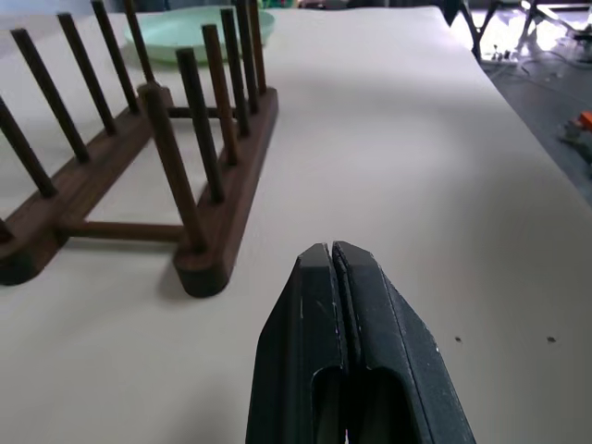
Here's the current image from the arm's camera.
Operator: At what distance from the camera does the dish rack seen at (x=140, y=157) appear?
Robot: 27.9 centimetres
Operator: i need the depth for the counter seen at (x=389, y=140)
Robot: 27.9 centimetres
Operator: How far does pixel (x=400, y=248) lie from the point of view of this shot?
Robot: 19.2 centimetres
